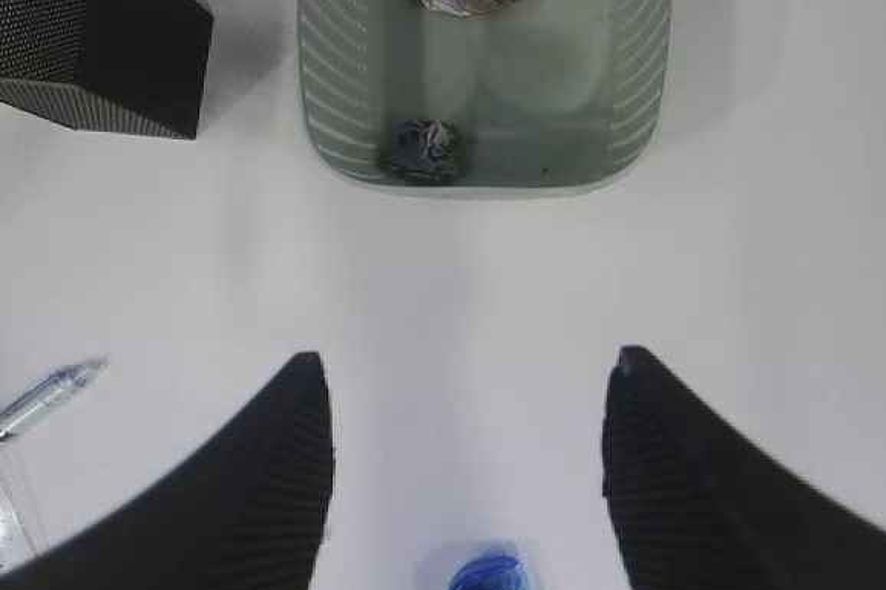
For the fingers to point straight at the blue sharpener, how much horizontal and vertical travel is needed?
Right 0.5 in, down 9.3 in
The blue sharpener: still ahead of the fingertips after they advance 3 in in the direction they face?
Yes
